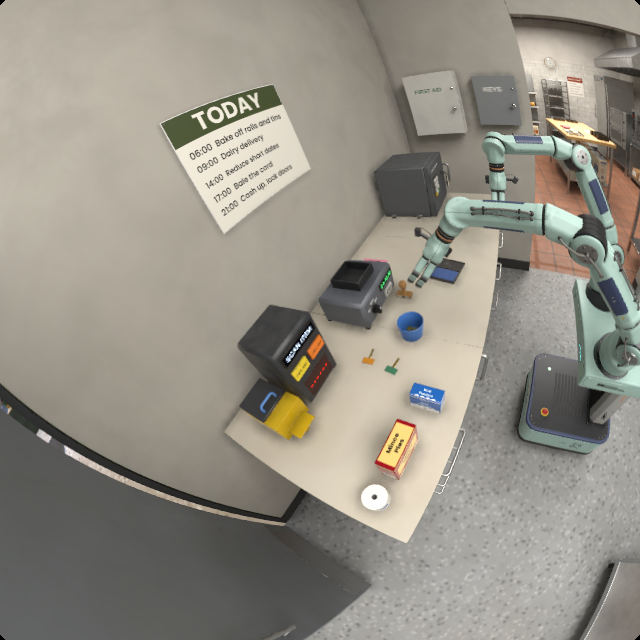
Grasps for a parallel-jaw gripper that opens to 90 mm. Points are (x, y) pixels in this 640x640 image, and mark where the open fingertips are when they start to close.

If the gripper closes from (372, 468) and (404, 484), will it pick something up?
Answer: No

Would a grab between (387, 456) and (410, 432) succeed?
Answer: No

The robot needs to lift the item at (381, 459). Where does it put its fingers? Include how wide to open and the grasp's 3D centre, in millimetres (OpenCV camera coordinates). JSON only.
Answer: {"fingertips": [[383, 440], [414, 451]], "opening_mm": 80, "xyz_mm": [183, 294, 566]}

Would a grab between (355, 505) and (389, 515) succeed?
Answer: No

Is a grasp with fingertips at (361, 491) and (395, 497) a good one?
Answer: Yes

